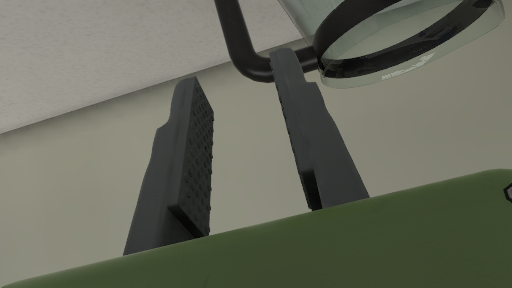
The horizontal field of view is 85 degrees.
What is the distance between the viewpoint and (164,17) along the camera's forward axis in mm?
287

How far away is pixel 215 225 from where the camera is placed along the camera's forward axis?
1.262 ft

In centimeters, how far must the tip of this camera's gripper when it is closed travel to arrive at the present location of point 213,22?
20.3

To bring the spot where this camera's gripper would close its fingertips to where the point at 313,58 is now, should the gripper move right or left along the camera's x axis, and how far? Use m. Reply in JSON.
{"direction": "right", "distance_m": 0.045}

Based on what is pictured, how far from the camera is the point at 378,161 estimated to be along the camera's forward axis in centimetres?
36.1

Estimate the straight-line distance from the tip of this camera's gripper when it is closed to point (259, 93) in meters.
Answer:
0.260

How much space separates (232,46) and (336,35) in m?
0.068

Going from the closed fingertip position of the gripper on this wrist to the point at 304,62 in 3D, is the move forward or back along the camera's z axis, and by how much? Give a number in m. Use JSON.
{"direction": "forward", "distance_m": 0.036}

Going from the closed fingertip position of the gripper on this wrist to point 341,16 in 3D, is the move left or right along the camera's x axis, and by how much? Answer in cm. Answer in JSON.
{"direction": "right", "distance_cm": 5.4}

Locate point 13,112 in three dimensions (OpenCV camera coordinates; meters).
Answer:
(-0.347, -0.045, 0.403)

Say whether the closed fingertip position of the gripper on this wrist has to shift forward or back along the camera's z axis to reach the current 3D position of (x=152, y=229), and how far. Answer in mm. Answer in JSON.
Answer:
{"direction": "back", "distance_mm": 70}

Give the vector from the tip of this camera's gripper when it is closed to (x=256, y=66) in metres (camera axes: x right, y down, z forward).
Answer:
(0.009, -0.013, 0.039)

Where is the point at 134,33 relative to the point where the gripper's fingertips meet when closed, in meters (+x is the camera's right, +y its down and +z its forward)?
(-0.120, -0.081, 0.158)

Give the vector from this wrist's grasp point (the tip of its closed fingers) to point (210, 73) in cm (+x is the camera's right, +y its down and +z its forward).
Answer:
(-5.8, -6.7, 27.4)

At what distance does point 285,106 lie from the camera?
92 mm

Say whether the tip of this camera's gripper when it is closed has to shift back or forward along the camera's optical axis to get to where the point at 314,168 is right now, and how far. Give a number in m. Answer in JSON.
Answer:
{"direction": "back", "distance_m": 0.071}

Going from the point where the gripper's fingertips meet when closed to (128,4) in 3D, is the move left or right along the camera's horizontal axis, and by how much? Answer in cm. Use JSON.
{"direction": "left", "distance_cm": 10.8}

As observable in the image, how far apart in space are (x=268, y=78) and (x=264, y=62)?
0.41 inches

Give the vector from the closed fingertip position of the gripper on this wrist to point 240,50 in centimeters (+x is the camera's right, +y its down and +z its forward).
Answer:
(-0.1, -2.4, 4.2)
